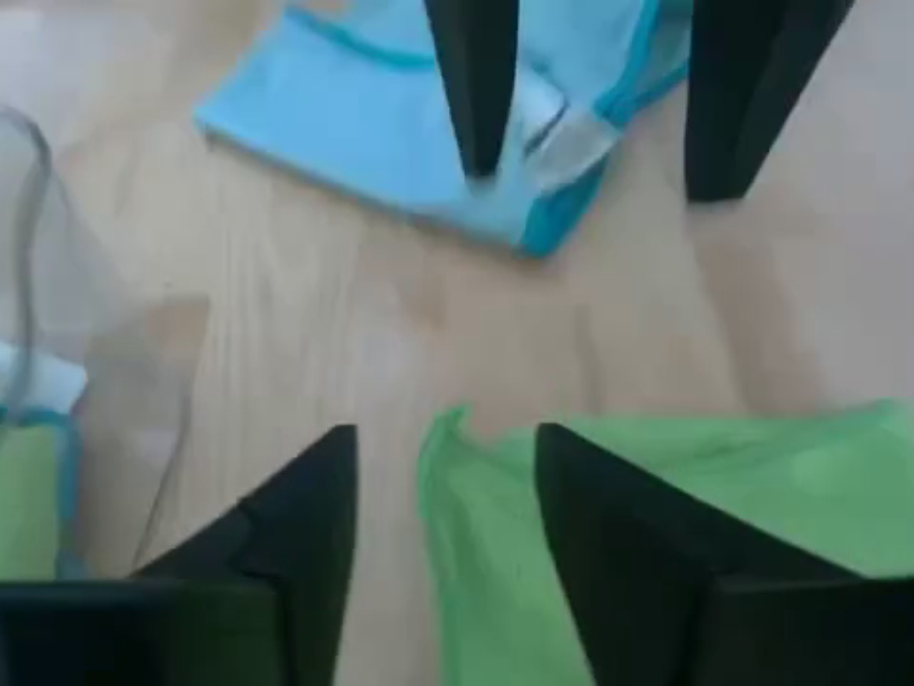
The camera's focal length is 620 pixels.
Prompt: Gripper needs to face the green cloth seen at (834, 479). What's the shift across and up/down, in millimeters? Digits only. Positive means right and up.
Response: (+121, -43)

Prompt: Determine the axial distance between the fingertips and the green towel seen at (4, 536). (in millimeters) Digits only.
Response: 34

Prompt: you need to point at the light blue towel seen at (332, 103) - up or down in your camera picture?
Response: up

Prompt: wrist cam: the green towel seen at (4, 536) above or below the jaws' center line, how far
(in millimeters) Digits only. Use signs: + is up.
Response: -44

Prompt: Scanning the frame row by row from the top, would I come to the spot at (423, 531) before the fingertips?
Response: no

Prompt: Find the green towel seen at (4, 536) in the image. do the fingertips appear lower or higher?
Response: higher

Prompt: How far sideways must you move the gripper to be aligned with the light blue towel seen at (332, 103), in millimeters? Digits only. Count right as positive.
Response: -39

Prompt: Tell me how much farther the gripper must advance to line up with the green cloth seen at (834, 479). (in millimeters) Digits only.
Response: 61

